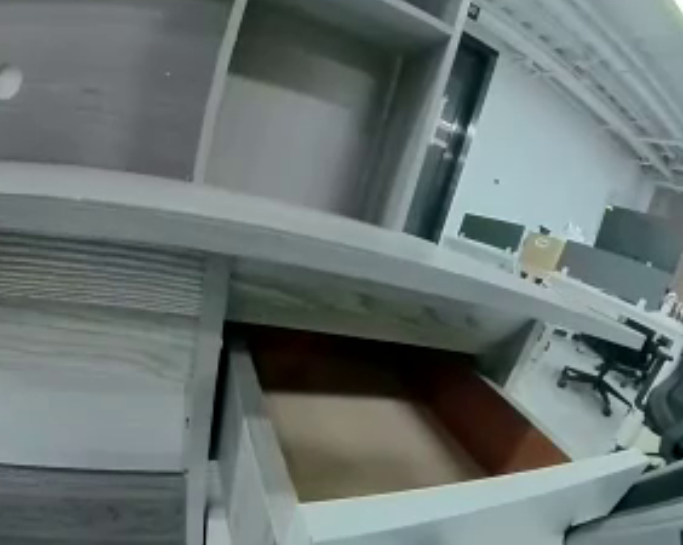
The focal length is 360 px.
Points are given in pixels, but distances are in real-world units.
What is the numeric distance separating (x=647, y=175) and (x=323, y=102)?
5.647 meters

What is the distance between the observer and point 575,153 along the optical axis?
3.817 m

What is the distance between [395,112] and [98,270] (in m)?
0.501

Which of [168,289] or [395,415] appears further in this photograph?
[395,415]

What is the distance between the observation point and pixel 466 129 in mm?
3463

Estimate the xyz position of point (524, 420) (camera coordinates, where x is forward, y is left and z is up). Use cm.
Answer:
(20.8, -12.0, -9.0)

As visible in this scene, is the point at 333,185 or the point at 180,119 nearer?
the point at 180,119

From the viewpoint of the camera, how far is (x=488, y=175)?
11.763 ft

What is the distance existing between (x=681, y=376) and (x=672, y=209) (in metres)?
4.531

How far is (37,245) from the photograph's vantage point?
0.131 meters

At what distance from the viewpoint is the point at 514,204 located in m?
3.738

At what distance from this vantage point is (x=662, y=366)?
1.203m

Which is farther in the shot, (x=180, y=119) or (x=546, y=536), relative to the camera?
(x=180, y=119)

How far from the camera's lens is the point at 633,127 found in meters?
3.655

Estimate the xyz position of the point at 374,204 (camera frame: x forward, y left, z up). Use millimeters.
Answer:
(556, -47, 101)

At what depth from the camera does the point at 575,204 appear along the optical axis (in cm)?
397.7

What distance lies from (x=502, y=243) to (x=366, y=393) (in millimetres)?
2973

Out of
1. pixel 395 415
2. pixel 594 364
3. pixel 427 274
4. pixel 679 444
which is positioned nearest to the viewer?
pixel 427 274

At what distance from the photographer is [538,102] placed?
3.556 meters

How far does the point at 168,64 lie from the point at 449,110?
11.097 ft

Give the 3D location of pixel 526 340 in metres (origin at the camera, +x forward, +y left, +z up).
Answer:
(0.239, -0.131, -0.042)

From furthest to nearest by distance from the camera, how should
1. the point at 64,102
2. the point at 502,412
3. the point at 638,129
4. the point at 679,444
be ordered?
the point at 638,129, the point at 679,444, the point at 64,102, the point at 502,412

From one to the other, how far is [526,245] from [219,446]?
2.821 metres
